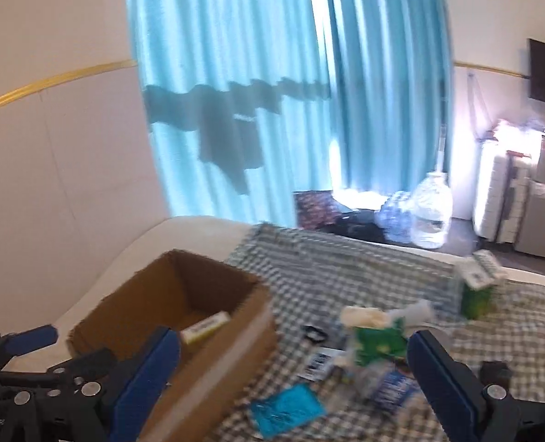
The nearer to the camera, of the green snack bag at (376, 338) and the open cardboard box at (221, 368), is the open cardboard box.
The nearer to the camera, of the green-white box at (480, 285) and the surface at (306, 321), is the green-white box at (480, 285).
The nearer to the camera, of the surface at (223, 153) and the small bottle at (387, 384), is the small bottle at (387, 384).
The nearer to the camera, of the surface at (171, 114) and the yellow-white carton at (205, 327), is the yellow-white carton at (205, 327).
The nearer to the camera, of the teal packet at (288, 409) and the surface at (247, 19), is the teal packet at (288, 409).
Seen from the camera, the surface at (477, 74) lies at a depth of 1.36 m.
